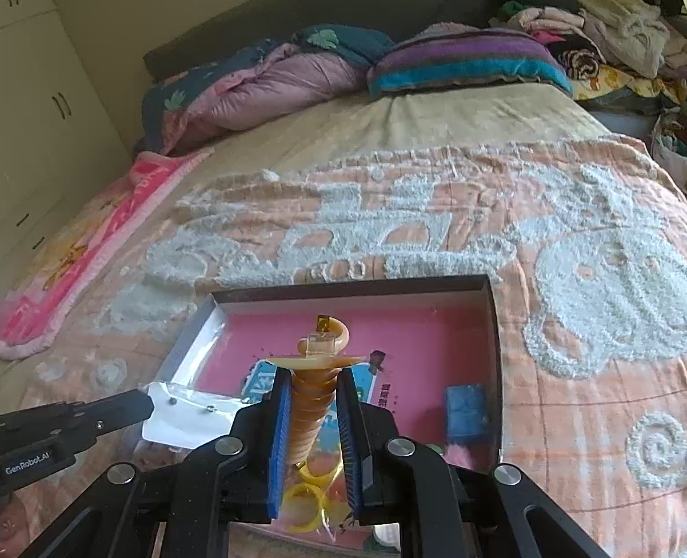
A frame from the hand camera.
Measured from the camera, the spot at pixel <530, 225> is 376 mm away.
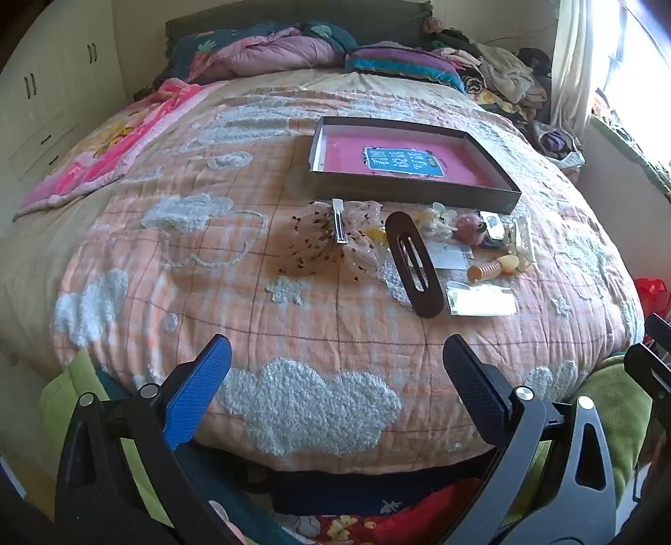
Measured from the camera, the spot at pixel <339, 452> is 183 mm away.
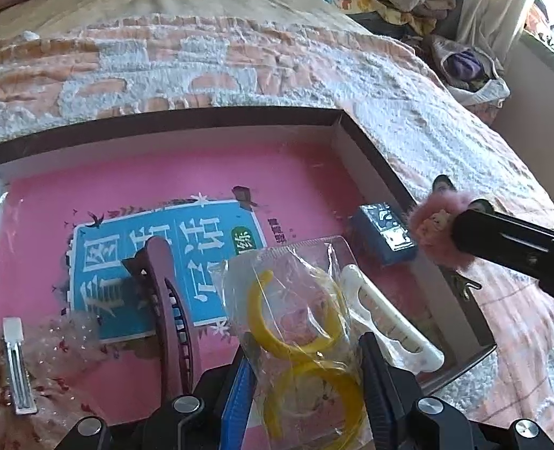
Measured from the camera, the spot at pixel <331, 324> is 110 mm away.
